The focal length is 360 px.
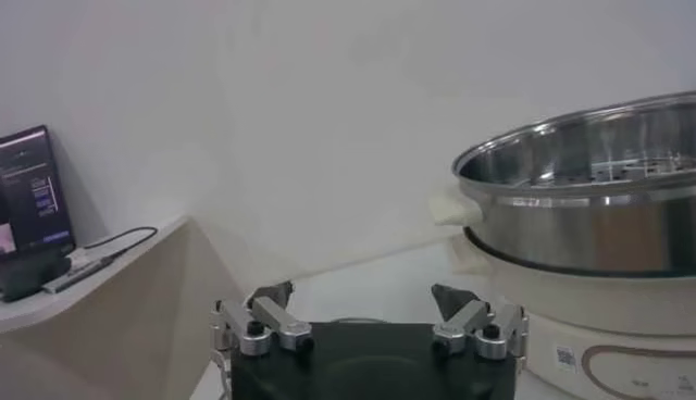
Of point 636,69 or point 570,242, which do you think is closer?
point 570,242

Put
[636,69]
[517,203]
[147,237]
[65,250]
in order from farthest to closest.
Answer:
[65,250] > [636,69] > [147,237] > [517,203]

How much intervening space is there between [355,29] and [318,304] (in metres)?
0.510

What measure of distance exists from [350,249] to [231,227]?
0.258 meters

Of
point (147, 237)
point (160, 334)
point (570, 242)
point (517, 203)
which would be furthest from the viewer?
point (160, 334)

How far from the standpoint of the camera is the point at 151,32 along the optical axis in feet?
2.242

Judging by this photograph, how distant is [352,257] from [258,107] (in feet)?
1.177

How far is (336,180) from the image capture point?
2.385ft

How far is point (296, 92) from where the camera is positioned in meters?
0.693

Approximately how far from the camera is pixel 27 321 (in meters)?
0.415

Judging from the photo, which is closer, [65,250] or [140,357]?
[65,250]

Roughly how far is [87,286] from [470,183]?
0.496 m

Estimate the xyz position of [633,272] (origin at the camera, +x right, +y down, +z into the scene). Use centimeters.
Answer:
(20.3, 4.7, 25.3)

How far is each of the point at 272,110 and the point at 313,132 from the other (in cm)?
9.1

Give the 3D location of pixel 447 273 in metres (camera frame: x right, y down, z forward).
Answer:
(0.173, 0.117, 0.623)

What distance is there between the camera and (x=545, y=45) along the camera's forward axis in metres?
0.650

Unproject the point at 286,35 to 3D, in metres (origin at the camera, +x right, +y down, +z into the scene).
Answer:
(-0.116, -0.320, 0.671)

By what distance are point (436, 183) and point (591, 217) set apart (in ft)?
1.516

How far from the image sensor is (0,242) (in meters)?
0.735

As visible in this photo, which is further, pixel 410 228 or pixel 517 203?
pixel 410 228

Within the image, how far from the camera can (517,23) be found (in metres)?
0.645

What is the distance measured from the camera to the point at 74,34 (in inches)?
27.33

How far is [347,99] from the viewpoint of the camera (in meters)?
0.691
